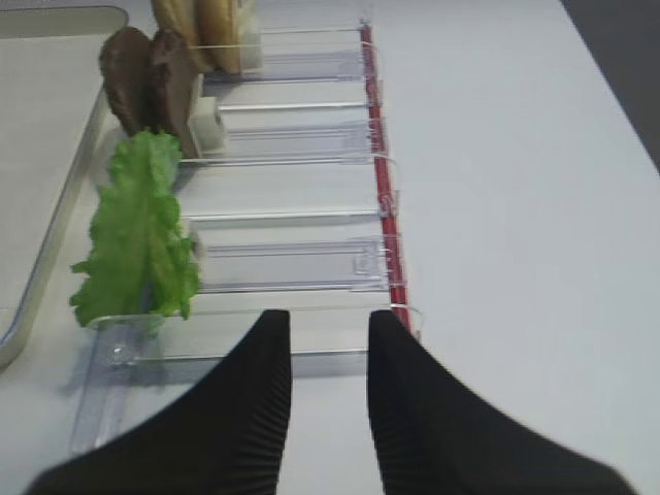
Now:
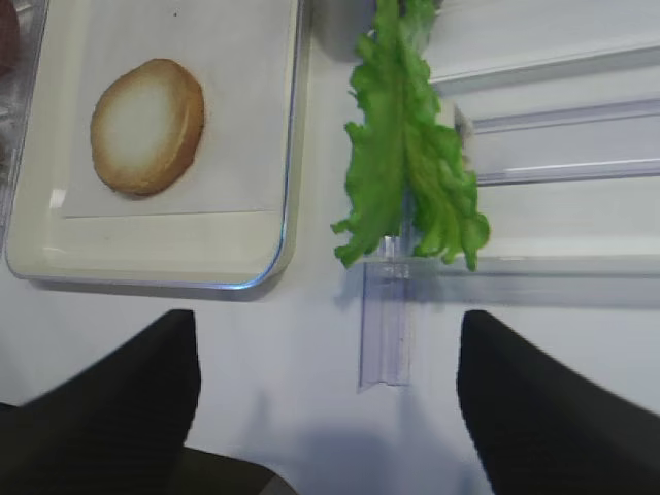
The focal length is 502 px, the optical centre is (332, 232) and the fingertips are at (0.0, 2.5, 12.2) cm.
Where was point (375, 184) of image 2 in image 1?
[115, 242]
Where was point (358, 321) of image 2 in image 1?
[77, 404]
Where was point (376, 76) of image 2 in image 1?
[128, 166]
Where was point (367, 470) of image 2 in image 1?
out of view
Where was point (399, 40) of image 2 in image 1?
[149, 155]
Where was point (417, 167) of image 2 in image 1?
[154, 255]
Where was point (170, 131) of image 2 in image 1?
out of view
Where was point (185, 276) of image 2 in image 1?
out of view
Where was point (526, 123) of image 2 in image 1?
[246, 251]
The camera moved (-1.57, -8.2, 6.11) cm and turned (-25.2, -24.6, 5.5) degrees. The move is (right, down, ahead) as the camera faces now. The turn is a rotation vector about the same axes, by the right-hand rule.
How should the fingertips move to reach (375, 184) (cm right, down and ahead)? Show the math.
Same point in image 1: (115, 242)
Lens distortion: small
Corrected for the turn = (115, 242) rotated by (25.2, 24.6, -5.5) degrees = (329, 25)
Shift in y = 25 − 184 = -159 px
Pixels from centre = 25 − 232 = -207 px
Depth = (focal length × move down − pixels from centre × move ahead) / shift = (502 × (-8.2) − (-207) × 6.11) / (-159) = (-4116.4 − (-1264.77)) / (-159) = -2851.63 / (-159) = 17.9 cm
Right of the camera = (x − centre x) × depth / focal length = (375 − 332) × 17.9 / 502 = 1.5 cm
Down from the camera = (y − centre y) × depth / focal length = (184 − 232) × 17.9 / 502 = -1.7 cm
Offset = (right, down, depth) − fingertips = (1.5, -1.7, 17.9) − (0.0, 2.5, 12.2) = (1.5, -4.2, 5.7) cm
Between the fingers? no
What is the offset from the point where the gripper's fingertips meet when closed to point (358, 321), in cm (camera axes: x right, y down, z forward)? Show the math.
Same point in image 1: (77, 404)
Lens distortion: small
Corrected for the turn = (77, 404) rotated by (25.2, 24.6, -5.5) degrees = (325, 179)
Shift in y = 179 − 321 = -142 px
Pixels from centre = 179 − 232 = -53 px
Depth = (focal length × move down − pixels from centre × move ahead) / shift = (502 × (-8.2) − (-53) × 6.11) / (-142) = (-4116.4 − (-323.83)) / (-142) = -3792.57 / (-142) = 26.7 cm
Right of the camera = (x − centre x) × depth / focal length = (358 − 332) × 26.7 / 502 = 1.4 cm
Down from the camera = (y − centre y) × depth / focal length = (321 − 232) × 26.7 / 502 = 4.7 cm
Offset = (right, down, depth) − fingertips = (1.4, 4.7, 26.7) − (0.0, 2.5, 12.2) = (1.4, 2.2, 14.5) cm
Between the fingers? no
